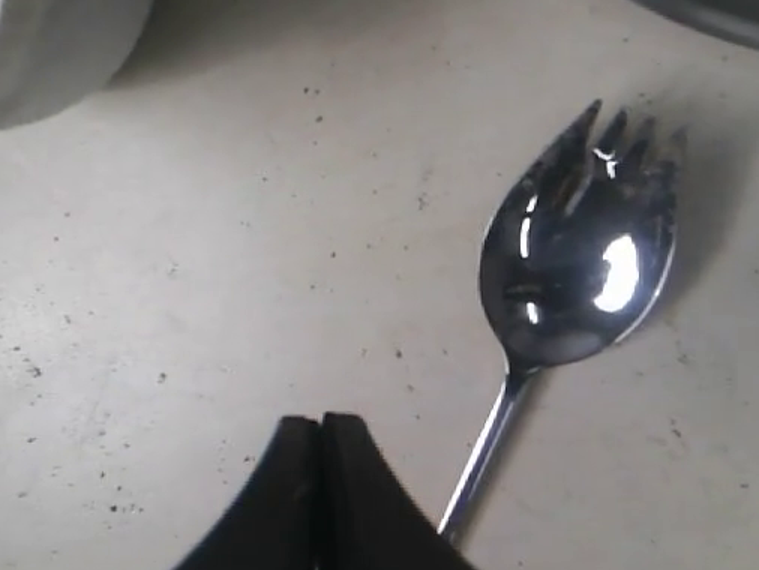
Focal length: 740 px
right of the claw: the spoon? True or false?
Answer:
True
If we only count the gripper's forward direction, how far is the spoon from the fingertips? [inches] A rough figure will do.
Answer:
2in
